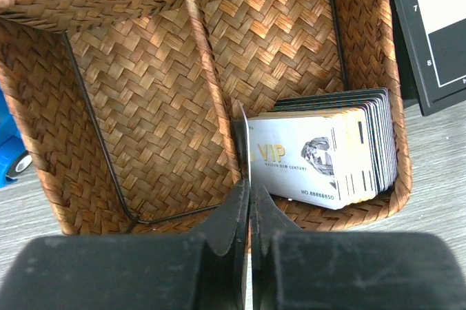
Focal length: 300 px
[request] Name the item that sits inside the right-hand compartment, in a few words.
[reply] a stack of cards
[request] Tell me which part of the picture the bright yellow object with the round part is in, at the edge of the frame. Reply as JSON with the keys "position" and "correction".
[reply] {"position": "left edge", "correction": "the object is blue, not yellow"}
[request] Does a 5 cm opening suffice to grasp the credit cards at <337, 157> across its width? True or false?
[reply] false
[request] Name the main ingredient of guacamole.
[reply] avocado
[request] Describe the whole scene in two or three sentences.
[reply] A woven brown container with a divider down the middle is seen from above on a light grey surface. One side is empty and the other holds a stack of cards, with a dark gripper reaching in from the bottom. Parts of a blue object and a dark-framed item show at the edges.
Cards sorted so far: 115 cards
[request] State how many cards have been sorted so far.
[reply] 115 cards have been sorted so far.
